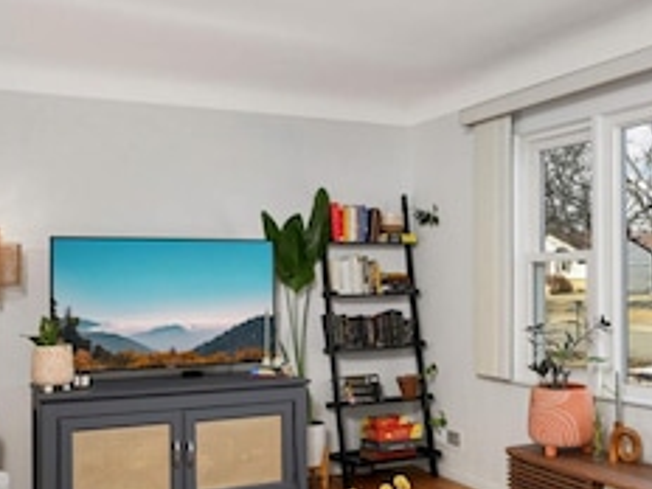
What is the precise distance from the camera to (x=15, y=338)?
15.6 ft

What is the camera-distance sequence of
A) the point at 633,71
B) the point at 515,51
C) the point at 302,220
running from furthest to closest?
the point at 302,220 > the point at 515,51 > the point at 633,71

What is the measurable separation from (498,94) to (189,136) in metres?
1.83

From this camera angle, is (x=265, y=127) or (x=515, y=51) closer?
(x=515, y=51)

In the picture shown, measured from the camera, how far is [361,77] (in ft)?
16.5

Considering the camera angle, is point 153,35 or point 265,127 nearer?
point 153,35

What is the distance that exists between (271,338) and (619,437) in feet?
7.08

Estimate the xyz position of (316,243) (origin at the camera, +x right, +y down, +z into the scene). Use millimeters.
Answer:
(-50, -2, 5336)

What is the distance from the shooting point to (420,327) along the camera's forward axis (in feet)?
18.6

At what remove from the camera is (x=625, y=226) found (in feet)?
13.8

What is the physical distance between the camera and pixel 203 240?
5.00m

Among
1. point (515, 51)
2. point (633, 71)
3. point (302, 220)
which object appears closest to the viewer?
point (633, 71)

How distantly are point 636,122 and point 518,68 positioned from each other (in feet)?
2.60

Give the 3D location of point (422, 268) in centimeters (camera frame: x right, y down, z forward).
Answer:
(65, 16, 568)

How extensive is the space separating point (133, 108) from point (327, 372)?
6.56 ft

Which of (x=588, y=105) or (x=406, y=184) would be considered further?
(x=406, y=184)

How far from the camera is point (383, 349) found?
5576mm

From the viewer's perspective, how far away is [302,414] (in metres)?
4.81

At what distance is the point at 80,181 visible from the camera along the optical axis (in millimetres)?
4944

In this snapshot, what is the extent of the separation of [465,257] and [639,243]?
4.18 feet

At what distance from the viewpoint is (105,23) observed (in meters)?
4.05

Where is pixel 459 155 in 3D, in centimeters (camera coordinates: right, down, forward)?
(83, -54, 531)

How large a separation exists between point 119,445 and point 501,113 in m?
2.67
